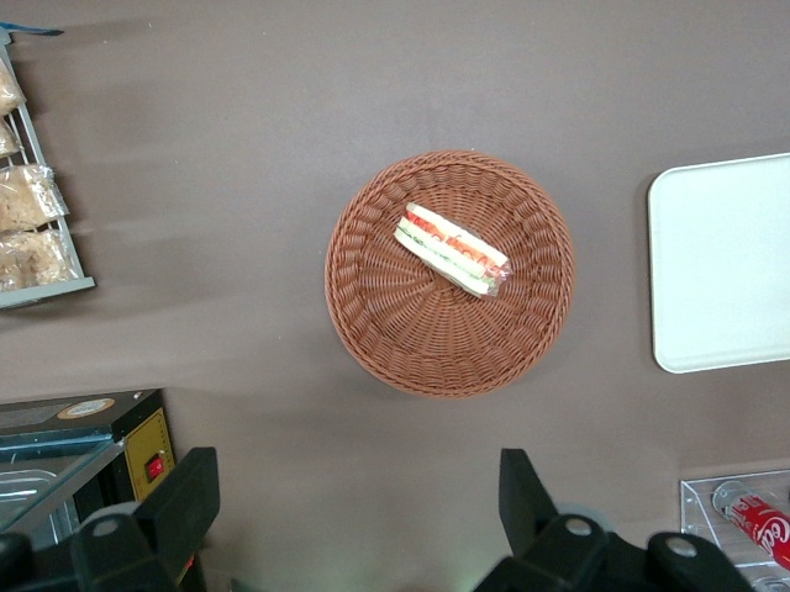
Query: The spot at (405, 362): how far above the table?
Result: About 2.0 centimeters
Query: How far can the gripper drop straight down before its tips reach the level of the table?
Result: About 46.0 centimeters
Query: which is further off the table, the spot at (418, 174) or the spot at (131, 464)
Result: The spot at (131, 464)
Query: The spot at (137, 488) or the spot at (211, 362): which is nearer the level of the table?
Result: The spot at (211, 362)
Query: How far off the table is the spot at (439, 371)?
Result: About 2.3 centimeters
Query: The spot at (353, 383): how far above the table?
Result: About 0.0 centimeters
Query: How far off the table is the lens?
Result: About 61.1 centimeters
